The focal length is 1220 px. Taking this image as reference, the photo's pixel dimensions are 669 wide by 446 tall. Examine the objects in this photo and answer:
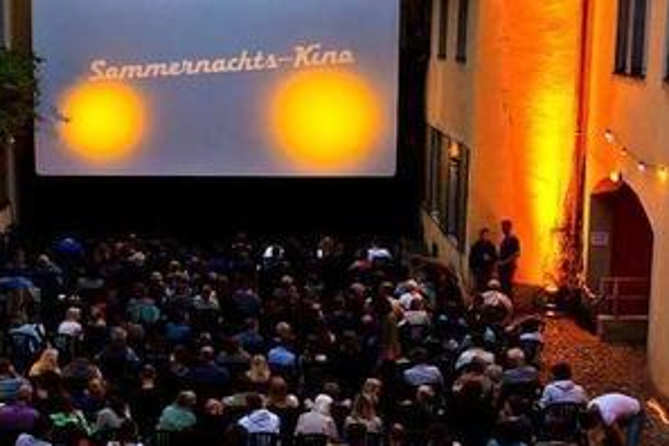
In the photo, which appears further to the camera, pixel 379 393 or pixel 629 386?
pixel 629 386

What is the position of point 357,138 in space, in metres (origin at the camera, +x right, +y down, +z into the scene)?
(0.43, -1.68, 24.46)

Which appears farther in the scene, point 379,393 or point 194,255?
point 194,255

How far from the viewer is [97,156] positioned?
24.4 meters

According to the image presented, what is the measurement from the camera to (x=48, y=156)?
2420 cm

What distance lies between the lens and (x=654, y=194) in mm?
15358

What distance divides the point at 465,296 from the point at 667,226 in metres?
5.66

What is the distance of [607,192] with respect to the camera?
59.3ft

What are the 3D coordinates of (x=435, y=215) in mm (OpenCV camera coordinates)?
(1961, -159, 24268)

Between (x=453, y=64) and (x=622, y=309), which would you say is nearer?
(x=622, y=309)

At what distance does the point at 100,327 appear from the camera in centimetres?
1394

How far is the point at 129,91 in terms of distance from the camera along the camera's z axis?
24.3m

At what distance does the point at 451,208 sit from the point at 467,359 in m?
9.88

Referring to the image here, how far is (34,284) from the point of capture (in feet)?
56.0

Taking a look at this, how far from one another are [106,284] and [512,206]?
6548 mm

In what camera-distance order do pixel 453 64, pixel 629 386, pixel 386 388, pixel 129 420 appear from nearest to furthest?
pixel 129 420 < pixel 386 388 < pixel 629 386 < pixel 453 64

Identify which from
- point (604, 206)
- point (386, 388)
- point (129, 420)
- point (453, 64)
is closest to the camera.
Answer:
point (129, 420)

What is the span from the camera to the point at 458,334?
1437 cm

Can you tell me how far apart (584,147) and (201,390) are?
9078 mm

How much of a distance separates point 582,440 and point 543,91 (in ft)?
30.4

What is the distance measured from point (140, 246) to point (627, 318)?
746 centimetres

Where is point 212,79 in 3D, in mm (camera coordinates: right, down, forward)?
(-2431, -2861, 24315)

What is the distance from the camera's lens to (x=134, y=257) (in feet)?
59.3
